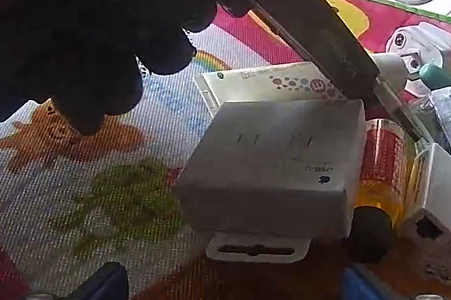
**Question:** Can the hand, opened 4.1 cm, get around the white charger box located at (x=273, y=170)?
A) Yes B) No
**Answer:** B

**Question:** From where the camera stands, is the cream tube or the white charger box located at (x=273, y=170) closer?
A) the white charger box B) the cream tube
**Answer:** A

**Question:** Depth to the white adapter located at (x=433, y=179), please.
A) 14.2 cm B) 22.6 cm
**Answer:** B

